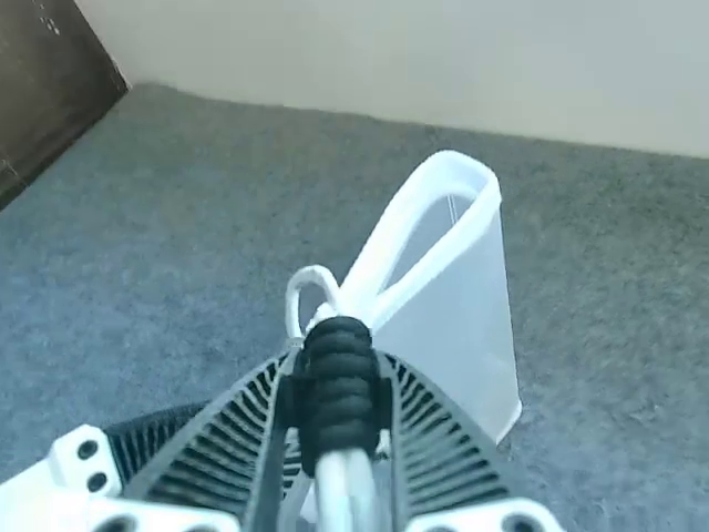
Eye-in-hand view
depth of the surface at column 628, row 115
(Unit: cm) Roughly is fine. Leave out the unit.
43
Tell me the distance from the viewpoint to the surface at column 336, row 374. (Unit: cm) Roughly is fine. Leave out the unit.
11
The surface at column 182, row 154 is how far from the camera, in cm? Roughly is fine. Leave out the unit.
61
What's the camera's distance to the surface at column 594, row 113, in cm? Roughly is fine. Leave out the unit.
44
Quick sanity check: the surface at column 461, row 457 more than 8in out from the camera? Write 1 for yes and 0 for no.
0
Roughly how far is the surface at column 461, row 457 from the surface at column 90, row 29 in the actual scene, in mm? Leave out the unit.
777
